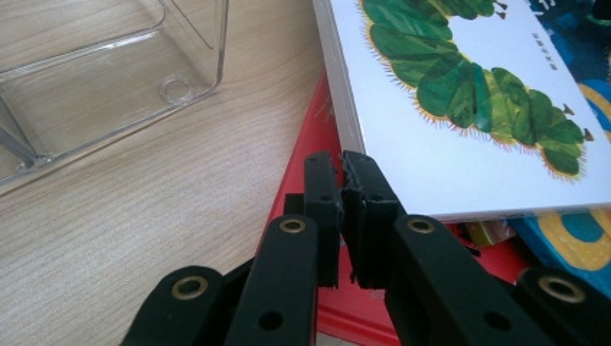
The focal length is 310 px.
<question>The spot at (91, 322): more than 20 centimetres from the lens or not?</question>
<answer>No</answer>
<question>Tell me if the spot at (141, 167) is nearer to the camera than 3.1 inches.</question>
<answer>No</answer>
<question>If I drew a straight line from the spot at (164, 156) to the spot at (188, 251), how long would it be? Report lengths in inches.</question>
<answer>1.7 inches</answer>
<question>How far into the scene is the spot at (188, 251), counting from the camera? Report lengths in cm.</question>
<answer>12.5 centimetres</answer>
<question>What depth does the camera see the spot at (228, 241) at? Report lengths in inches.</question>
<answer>5.1 inches</answer>
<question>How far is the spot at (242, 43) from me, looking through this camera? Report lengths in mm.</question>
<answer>169 millimetres</answer>
